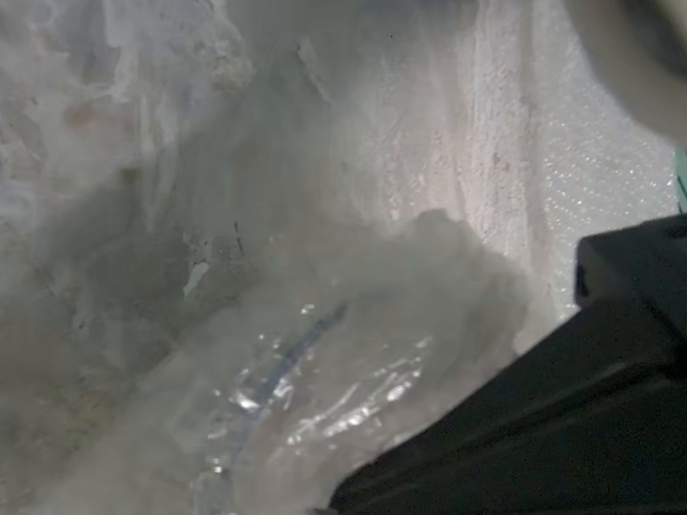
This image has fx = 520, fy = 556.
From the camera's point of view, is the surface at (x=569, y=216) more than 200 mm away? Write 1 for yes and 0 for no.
1
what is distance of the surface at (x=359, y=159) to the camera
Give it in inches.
7.9 in.
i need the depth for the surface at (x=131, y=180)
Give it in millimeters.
130 mm.
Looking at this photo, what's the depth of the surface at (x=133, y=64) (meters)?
0.130 m.
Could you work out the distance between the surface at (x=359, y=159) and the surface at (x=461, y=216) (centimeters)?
7.6 cm.
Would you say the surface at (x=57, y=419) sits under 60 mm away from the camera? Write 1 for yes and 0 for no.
0
